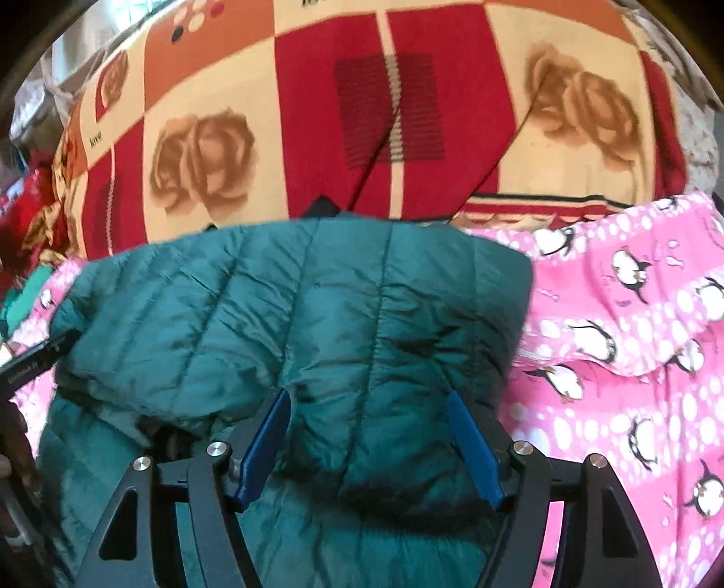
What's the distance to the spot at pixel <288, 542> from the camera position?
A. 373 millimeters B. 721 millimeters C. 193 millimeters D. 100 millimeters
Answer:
D
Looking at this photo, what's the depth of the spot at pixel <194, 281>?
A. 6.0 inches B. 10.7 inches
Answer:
A
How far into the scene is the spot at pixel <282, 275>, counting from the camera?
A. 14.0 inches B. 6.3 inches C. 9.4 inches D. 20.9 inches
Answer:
B
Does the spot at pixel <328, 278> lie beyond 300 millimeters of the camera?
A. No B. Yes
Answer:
A
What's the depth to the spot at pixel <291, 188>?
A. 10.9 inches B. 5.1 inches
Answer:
A
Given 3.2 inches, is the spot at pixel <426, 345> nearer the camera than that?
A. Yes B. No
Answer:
B
